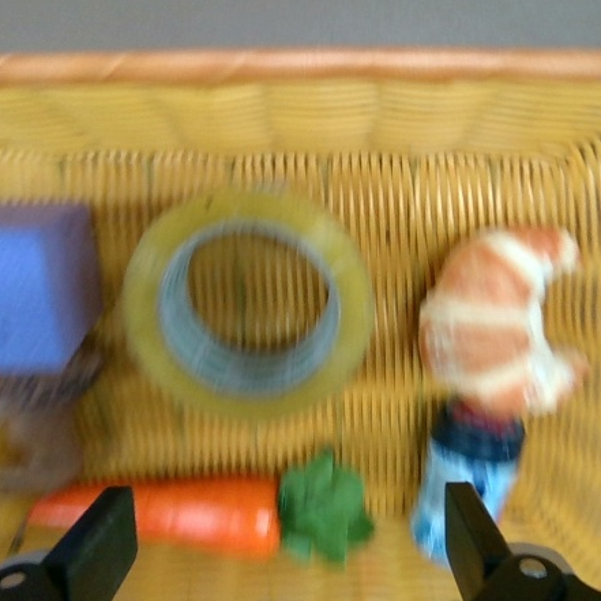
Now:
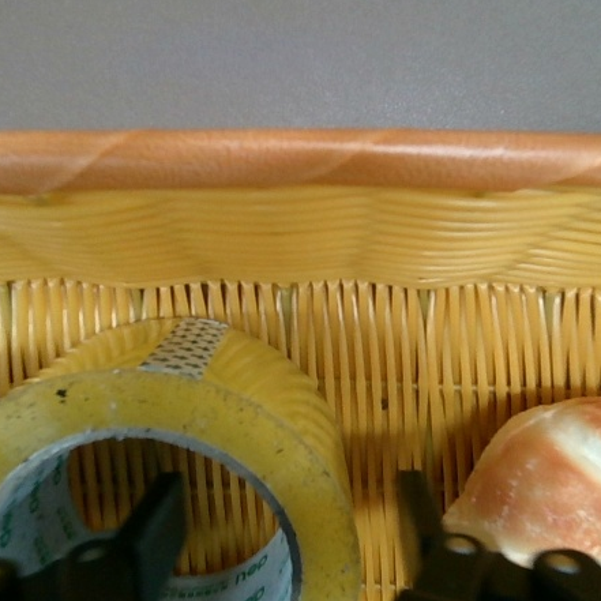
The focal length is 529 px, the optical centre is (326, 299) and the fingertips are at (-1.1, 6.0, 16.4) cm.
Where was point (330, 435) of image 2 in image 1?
[355, 246]
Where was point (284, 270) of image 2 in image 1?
[325, 144]
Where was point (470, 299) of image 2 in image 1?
[442, 163]
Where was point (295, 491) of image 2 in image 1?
[338, 261]
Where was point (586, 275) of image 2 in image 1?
[514, 147]
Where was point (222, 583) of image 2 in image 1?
[283, 352]
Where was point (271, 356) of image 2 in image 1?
[316, 203]
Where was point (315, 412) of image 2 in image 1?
[345, 232]
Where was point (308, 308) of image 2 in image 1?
[339, 172]
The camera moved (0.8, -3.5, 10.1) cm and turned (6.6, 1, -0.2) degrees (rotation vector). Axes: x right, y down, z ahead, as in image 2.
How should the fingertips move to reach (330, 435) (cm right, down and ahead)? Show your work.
Same point in image 1: (355, 246)
Lens distortion: small
With the camera's turn undone = (355, 246) rotated by (-6.6, -1, 0.2) degrees = (346, 307)
Disparity in y = 307 - 435 = -128 px
Pixels from centre = 307 - 299 = 8 px
Depth = (focal length × move down - pixels from centre × move ahead) / disparity = (529 × (-3.5) - 8 × 10.1) / (-128) = (-1851.5 - 80.8) / (-128) = -1932.3 / (-128) = 15.1 cm
Right of the camera = (x - centre x) × depth / focal length = (330 - 326) × 15.1 / 529 = 0.1 cm
Down from the camera = (y - centre y) × depth / focal length = (435 - 299) × 15.1 / 529 = 3.9 cm
From the fingertips = (right, down, depth) - fingertips = (0.1, 3.9, 15.1) - (-1.1, 6.0, 16.4) = (1.2, -2.1, -1.3) cm
Between the fingers? no
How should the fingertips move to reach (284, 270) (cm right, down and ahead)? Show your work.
Same point in image 1: (325, 144)
Lens distortion: small
With the camera's turn undone = (325, 144) rotated by (-6.6, -1, 0.2) degrees = (316, 208)
Disparity in y = 208 - 270 = -62 px
Pixels from centre = 208 - 299 = -91 px
Depth = (focal length × move down - pixels from centre × move ahead) / disparity = (529 × (-3.5) - (-91) × 10.1) / (-62) = (-1851.5 - (-919.1)) / (-62) = -932.4 / (-62) = 15.0 cm
Right of the camera = (x - centre x) × depth / focal length = (284 - 326) × 15.0 / 529 = -1.2 cm
Down from the camera = (y - centre y) × depth / focal length = (270 - 299) × 15.0 / 529 = -0.8 cm
From the fingertips = (right, down, depth) - fingertips = (-1.2, -0.8, 15.0) - (-1.1, 6.0, 16.4) = (-0.1, -6.8, -1.4) cm
Between the fingers? no
